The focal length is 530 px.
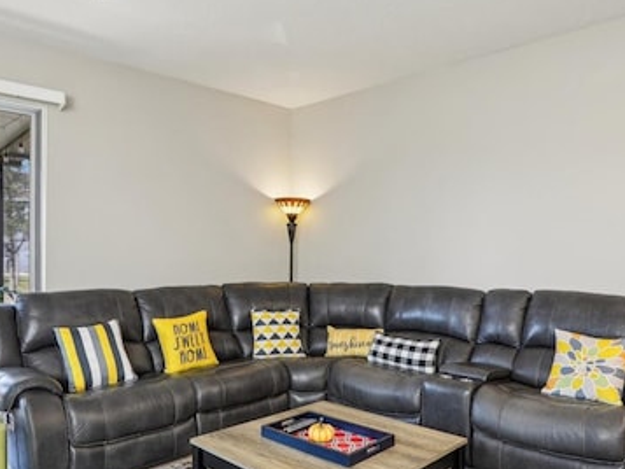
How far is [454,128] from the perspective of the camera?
14.4 feet

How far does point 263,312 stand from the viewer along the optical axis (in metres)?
4.36

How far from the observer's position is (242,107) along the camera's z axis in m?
5.26

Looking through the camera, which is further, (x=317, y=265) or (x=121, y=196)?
(x=317, y=265)

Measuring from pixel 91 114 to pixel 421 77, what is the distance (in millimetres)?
2709

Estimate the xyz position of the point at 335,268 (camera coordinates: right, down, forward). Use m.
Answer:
(0.22, 0.35, 5.24)

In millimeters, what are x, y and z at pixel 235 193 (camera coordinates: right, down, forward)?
(-748, -387, 5162)

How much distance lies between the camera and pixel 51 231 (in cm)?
391

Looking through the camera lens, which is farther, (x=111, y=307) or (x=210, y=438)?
(x=111, y=307)

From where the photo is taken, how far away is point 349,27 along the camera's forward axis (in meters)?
3.65

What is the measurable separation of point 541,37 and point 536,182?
1014 mm

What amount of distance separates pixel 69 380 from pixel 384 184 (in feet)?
9.95

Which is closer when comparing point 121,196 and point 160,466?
point 160,466

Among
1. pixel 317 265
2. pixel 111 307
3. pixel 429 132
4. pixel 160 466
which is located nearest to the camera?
pixel 160 466

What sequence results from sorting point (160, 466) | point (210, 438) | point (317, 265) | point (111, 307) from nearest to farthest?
point (210, 438)
point (160, 466)
point (111, 307)
point (317, 265)

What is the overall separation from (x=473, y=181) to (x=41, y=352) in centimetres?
336

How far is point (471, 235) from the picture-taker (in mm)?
4262

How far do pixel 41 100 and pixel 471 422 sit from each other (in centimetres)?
361

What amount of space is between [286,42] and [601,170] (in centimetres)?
234

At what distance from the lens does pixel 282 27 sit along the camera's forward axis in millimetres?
3636

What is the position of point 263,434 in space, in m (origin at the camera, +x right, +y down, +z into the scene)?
(-0.23, 0.94, 2.44)

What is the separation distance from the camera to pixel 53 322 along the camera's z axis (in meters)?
3.39

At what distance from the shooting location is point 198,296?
4.25 meters
